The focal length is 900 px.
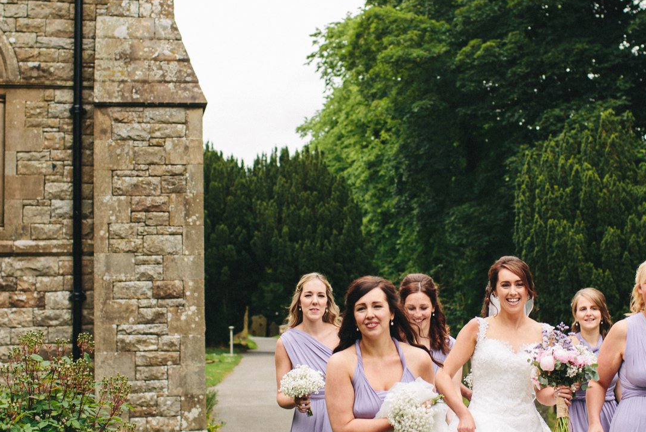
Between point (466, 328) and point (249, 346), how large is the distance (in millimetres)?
33022

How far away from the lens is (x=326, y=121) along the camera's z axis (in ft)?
127

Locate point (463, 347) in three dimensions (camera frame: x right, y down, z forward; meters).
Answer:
(0.93, 0.87, 5.92)

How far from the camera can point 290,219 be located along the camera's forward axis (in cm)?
3651

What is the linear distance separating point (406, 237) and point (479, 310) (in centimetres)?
492

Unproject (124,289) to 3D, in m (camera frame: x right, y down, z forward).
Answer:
(-2.36, 0.88, 11.07)

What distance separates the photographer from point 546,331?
19.7 feet

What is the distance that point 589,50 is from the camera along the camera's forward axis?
878 inches

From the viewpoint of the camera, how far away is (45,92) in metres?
11.4

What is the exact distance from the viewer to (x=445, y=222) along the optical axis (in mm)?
24663

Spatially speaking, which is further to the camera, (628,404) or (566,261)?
(566,261)

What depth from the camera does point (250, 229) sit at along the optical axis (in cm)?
3713

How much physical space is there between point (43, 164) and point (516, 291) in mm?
7309

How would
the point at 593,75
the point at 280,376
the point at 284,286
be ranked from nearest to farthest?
the point at 280,376 → the point at 593,75 → the point at 284,286

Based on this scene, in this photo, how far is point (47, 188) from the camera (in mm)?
11348

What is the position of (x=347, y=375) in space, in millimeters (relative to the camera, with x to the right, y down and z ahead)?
(142, 887, 5055)

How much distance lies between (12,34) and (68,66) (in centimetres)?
75

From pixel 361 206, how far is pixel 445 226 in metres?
11.7

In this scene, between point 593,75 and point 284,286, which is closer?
point 593,75

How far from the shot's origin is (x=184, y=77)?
11.4 meters

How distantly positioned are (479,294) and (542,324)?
60.7 feet

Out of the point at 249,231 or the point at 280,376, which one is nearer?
the point at 280,376

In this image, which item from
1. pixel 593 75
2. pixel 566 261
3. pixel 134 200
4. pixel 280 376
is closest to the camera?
pixel 280 376
